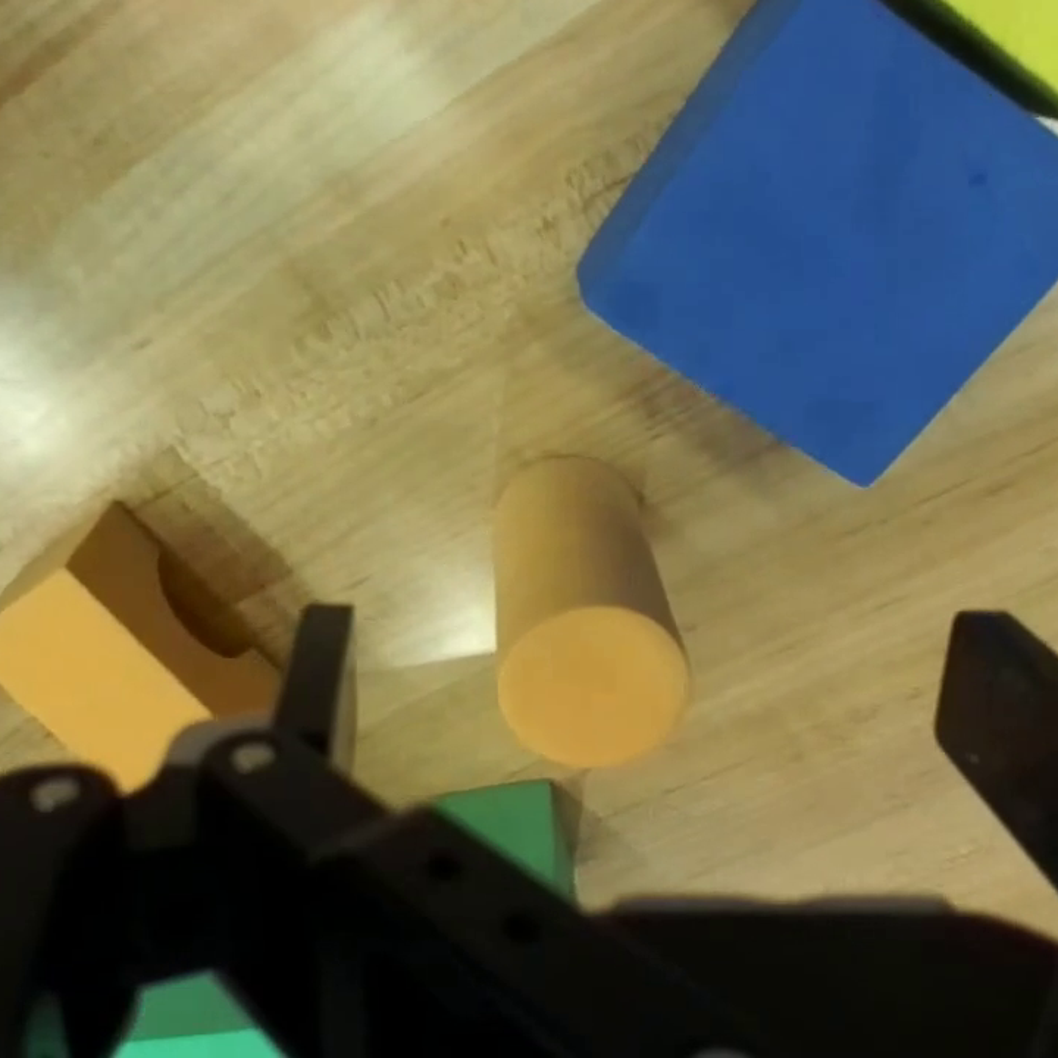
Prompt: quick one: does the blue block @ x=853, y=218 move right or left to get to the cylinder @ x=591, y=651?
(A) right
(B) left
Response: B

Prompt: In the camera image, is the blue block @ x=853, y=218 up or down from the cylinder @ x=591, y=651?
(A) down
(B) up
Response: B

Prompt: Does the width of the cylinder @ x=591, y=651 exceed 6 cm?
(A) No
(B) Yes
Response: A

